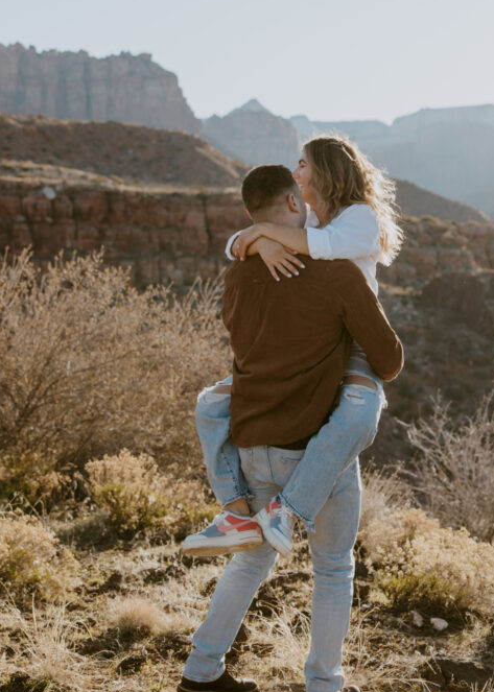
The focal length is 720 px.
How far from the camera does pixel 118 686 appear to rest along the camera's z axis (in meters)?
2.88

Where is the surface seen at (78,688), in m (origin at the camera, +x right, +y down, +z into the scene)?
(-0.64, 1.29, 2.81)

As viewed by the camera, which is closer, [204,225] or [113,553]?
[113,553]

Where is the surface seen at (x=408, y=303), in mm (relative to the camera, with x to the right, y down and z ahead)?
(6803, -1828, 30009)

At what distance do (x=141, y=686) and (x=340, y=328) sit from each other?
164cm

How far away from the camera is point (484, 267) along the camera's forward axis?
1623 inches

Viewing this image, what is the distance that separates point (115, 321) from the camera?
746 centimetres

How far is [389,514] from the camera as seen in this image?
6.04m

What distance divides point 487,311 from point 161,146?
2978cm

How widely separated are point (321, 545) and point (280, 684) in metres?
0.79

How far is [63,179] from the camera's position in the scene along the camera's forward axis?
32.8m

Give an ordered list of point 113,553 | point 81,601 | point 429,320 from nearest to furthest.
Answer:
1. point 81,601
2. point 113,553
3. point 429,320

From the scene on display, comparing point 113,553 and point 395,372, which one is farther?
point 113,553

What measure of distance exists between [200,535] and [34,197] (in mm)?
27894

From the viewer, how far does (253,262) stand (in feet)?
8.14

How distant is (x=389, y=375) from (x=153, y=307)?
632cm

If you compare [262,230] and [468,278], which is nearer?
[262,230]

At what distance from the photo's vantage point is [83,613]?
363 centimetres

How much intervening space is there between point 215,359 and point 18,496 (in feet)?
11.0

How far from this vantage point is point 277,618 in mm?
3583

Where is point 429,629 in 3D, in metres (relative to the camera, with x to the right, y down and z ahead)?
(0.90, 1.39, 3.64)

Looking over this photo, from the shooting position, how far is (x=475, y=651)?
3391 millimetres

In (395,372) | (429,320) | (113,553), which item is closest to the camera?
(395,372)
